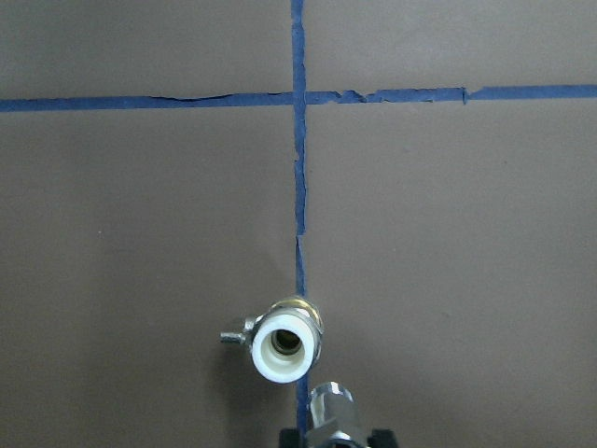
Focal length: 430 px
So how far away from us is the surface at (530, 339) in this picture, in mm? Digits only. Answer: 320
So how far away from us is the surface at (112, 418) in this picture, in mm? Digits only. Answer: 329
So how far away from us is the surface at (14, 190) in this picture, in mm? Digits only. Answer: 338
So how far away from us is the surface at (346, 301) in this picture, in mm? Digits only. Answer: 326
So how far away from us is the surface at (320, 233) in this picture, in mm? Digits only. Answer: 328
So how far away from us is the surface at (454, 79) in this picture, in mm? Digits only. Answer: 328
